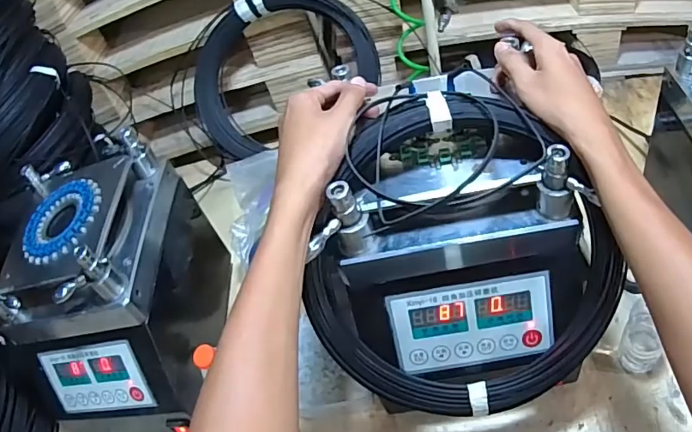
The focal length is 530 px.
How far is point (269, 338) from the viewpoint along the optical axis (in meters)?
0.34

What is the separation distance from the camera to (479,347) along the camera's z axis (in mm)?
477

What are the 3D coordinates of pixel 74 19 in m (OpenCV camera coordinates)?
(-0.550, -0.388, 0.887)

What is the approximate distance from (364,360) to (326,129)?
20.4 centimetres

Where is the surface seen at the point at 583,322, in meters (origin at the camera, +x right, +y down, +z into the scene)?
(0.211, 0.094, 0.430)

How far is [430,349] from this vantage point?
0.48 meters

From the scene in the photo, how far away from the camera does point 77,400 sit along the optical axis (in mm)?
553

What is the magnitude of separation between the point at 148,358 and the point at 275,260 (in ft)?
0.85

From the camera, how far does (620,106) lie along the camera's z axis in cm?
80.6

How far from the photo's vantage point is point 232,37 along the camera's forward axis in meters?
0.88

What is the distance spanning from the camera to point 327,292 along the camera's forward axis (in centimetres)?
45.8

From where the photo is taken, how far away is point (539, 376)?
0.44m

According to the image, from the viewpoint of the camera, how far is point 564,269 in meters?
0.45

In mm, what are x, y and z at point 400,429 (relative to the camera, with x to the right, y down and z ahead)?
(56, 242, 560)
